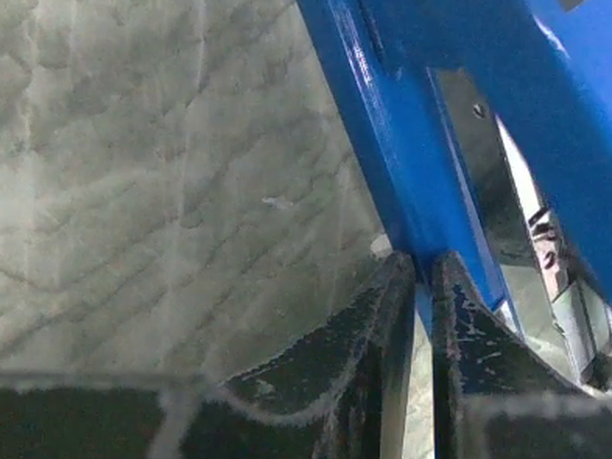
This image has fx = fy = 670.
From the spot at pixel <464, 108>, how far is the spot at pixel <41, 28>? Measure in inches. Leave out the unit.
3
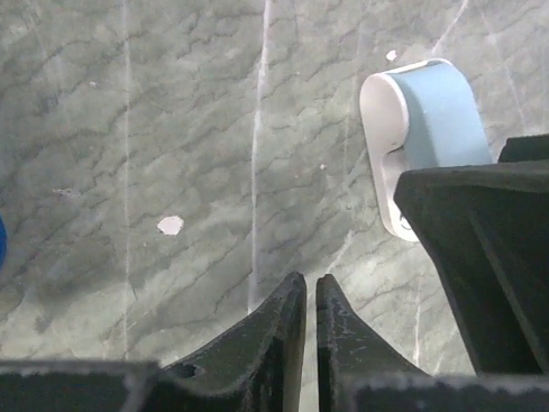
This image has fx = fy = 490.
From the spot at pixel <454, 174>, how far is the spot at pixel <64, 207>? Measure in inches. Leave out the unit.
4
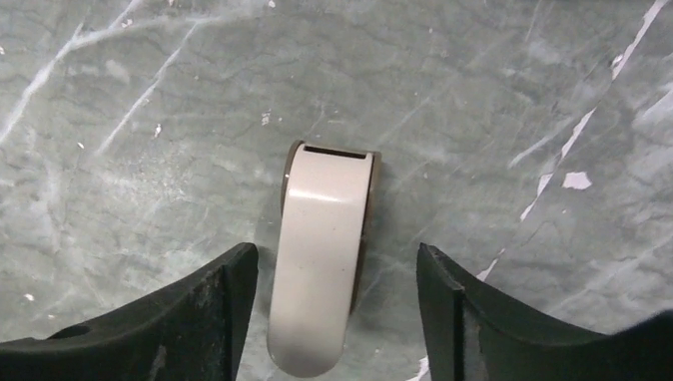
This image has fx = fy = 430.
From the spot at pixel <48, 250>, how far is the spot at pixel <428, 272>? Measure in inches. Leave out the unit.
6
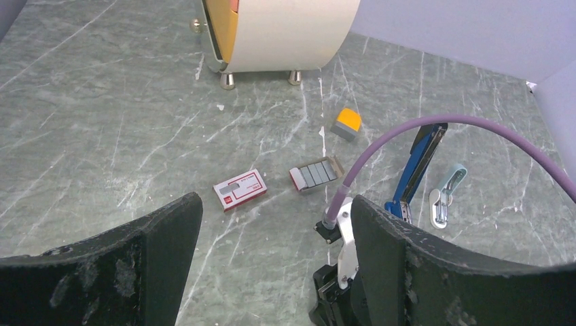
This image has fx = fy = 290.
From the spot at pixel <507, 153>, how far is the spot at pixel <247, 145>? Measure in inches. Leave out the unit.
22
